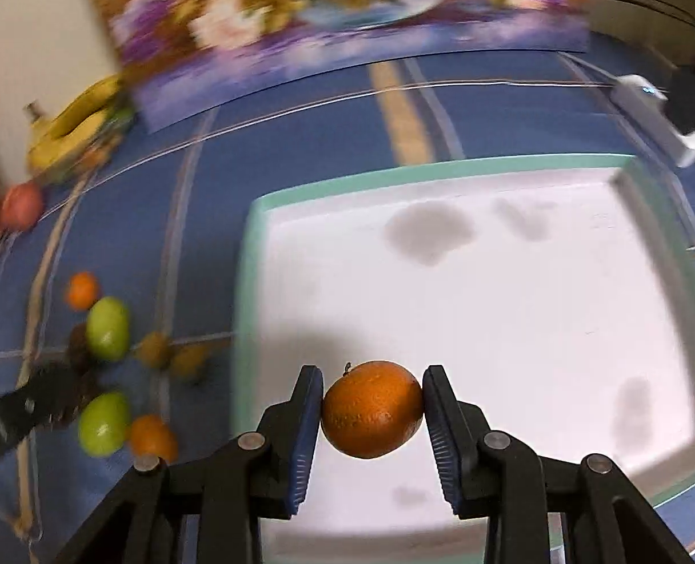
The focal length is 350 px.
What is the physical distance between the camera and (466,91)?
28.8 centimetres

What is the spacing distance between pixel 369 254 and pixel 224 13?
318 millimetres

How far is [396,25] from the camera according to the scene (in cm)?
30.8

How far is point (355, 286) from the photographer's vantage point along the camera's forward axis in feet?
0.719

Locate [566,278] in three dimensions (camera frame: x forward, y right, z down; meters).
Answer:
(0.192, 0.139, -0.002)

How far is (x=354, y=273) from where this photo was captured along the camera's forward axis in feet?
0.733

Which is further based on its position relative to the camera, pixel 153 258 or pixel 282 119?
pixel 282 119

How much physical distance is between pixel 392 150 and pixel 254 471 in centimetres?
24.7

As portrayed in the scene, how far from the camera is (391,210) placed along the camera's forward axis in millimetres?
240

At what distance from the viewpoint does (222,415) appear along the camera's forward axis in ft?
0.655

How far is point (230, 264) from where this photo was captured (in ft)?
0.816

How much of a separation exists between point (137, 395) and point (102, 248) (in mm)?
171

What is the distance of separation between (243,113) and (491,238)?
0.955 ft

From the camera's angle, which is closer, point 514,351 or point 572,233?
point 514,351

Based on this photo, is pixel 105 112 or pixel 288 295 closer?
pixel 288 295

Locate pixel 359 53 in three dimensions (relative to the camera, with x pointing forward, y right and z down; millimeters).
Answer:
(334, 10, -257)

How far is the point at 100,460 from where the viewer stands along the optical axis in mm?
197
